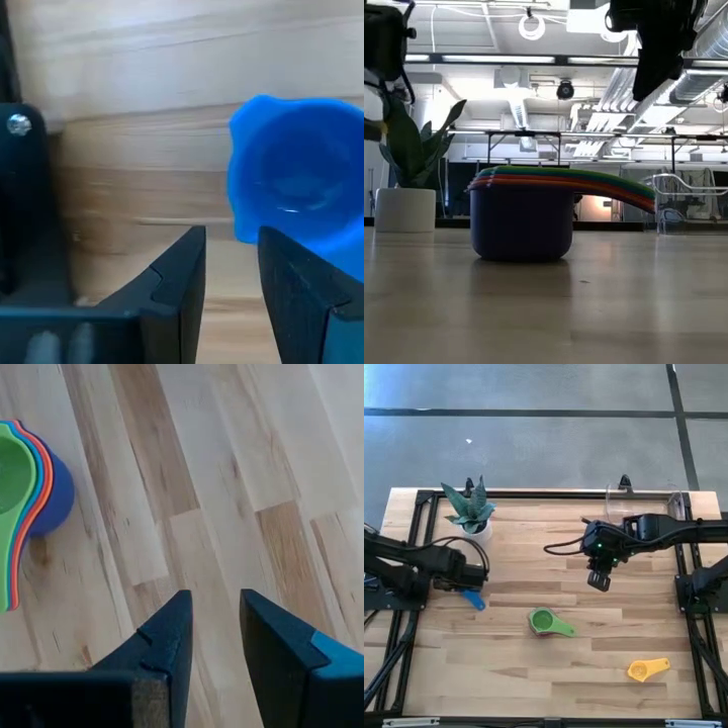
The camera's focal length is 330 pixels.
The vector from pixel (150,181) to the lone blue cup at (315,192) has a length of 8 centimeters.
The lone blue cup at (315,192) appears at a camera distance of 14 centimeters.
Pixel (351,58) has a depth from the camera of 13 centimeters.
